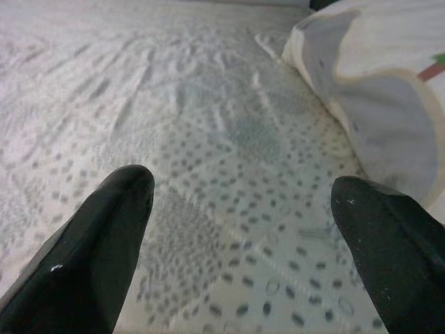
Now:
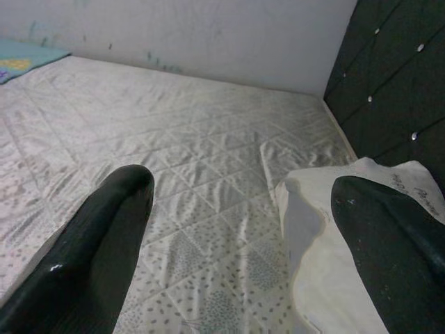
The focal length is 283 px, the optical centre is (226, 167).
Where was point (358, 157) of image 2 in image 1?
hidden
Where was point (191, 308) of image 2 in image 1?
[215, 127]
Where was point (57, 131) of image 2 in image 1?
[17, 26]
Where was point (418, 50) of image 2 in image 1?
out of view
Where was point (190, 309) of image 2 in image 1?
[214, 128]
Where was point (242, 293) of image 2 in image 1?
[271, 117]
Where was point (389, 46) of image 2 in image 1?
out of view
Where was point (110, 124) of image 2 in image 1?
[82, 23]
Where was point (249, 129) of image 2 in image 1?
[239, 26]
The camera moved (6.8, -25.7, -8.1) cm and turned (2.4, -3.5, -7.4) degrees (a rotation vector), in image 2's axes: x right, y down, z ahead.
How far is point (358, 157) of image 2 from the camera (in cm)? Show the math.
Same point in image 1: hidden, so can't triangulate
Depth by eye ≈ 90.1 cm
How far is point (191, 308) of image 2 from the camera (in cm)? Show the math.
Same point in image 1: (215, 127)
Lens distortion: small
With the camera's turn undone = (215, 127) rotated by (-2.4, 3.5, 7.4) degrees = (237, 139)
Disparity in y = 139 - 308 = -169 px
Pixels from centre = 139 - 167 = -28 px
Depth = (focal length × move down - pixels from centre × move ahead) / disparity = (283 × (-25.7) - (-28) × (-8.1)) / (-169) = (-7273.1 - 226.8) / (-169) = -7499.9 / (-169) = 44.4 cm
